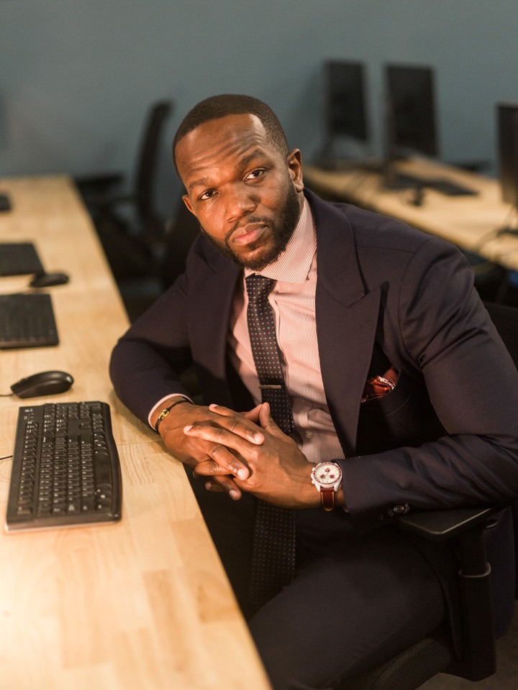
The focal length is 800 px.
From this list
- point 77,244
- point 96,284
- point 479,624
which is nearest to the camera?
point 479,624

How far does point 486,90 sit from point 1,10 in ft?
8.94

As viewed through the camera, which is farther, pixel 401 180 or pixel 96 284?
pixel 401 180

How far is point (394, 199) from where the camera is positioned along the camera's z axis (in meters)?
3.71

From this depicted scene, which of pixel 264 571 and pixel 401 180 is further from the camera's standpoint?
pixel 401 180

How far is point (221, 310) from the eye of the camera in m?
1.70

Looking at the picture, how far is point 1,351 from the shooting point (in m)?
2.02

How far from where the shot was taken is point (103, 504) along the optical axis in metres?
1.27

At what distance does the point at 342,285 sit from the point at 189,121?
0.45m

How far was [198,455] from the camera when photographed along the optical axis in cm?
145

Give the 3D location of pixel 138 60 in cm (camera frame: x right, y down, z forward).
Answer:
(-66, -155, 433)

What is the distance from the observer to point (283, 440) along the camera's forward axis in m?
1.43

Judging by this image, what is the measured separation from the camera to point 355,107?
14.0ft

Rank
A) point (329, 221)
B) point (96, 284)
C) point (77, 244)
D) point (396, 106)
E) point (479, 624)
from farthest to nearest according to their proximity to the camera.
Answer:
point (396, 106), point (77, 244), point (96, 284), point (329, 221), point (479, 624)

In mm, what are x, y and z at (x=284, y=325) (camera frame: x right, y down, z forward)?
(52, -41, 1635)

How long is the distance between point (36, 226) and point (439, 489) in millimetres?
2546

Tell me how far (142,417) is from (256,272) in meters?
0.38

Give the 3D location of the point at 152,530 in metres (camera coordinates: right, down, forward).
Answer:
(-0.17, 0.29, 1.25)

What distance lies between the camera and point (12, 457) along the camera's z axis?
144 centimetres

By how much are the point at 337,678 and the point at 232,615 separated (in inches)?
12.7

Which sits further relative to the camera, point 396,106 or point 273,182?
point 396,106

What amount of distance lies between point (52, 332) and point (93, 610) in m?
1.15

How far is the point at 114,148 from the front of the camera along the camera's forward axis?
4.51 meters
